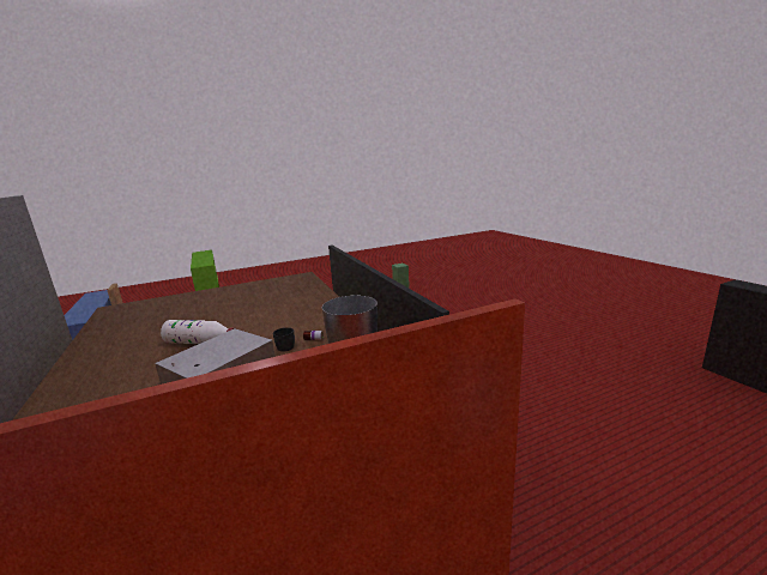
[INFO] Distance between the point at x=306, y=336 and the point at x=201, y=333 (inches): 11.1
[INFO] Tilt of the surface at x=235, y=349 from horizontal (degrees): 0
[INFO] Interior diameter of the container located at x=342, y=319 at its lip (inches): 5.4
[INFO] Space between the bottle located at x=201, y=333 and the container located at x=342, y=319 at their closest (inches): 10.7
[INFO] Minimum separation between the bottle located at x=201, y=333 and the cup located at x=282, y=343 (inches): 5.0
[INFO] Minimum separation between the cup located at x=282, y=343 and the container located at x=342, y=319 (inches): 3.6
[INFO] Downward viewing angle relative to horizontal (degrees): 18
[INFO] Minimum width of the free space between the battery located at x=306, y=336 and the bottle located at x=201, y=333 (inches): 7.5
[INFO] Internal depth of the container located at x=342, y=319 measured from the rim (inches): 4.5
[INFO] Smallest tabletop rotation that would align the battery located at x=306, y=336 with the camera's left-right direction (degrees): 7
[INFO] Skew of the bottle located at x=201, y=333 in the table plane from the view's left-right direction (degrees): 11
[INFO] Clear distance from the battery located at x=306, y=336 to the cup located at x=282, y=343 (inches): 1.0
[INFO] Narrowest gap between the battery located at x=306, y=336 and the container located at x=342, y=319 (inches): 1.5
